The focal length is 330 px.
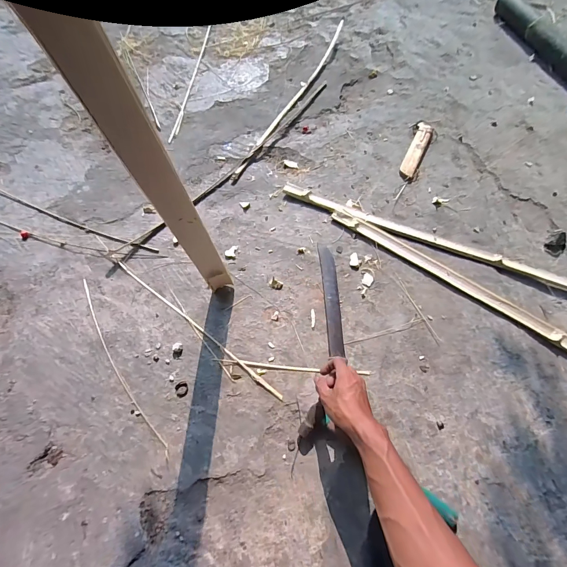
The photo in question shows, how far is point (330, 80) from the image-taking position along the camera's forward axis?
120.3cm

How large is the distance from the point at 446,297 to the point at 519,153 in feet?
2.167

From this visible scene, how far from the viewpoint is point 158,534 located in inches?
20.60

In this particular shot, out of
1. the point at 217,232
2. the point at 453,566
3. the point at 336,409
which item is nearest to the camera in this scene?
the point at 453,566

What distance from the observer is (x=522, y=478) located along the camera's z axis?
1.940 feet

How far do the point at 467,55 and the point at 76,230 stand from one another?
1.620 metres

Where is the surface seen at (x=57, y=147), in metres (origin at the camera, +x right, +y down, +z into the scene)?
(-0.650, -0.392, 0.950)

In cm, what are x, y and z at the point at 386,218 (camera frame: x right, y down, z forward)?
(27.6, -17.4, 88.4)

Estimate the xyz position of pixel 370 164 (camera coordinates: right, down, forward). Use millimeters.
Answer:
(261, -358, 991)

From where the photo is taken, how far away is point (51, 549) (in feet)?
1.630

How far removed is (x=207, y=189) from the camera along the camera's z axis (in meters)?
0.895

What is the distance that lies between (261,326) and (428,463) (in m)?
0.401

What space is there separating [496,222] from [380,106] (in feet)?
1.809

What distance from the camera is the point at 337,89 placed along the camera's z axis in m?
1.183

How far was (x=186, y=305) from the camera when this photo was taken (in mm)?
717

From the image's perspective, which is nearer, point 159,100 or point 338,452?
point 338,452

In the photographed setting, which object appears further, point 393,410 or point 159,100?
point 159,100

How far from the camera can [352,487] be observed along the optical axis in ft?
1.844

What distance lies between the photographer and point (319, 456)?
1.941ft

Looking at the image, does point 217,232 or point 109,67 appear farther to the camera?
point 217,232

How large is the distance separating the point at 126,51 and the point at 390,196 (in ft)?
3.760

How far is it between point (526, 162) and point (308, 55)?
0.866 m

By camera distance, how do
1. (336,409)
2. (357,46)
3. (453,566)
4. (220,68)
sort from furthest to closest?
(357,46), (220,68), (336,409), (453,566)
